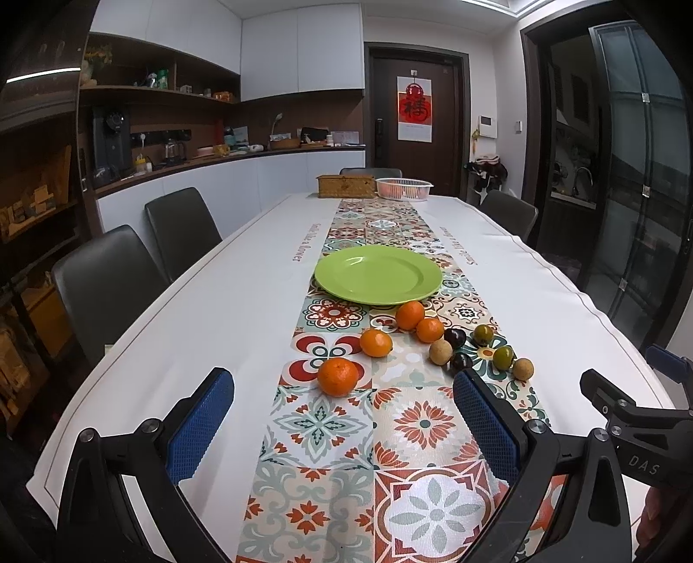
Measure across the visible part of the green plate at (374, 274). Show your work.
Physical size ≈ 21.4 cm
Edge pixels: (315, 270), (441, 279)
Size in the image = √((441 - 315)² + (279 - 270)²) = 126 px
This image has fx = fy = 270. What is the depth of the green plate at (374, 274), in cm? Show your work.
Depth = focal length × physical size / size in the image = 270 × 21.4 / 126 = 45.9 cm
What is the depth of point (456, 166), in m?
2.198
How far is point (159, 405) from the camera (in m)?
0.227
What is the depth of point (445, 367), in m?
0.282
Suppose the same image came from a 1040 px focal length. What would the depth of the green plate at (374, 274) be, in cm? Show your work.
Depth = focal length × physical size / size in the image = 1040 × 21.4 / 126 = 176.6 cm
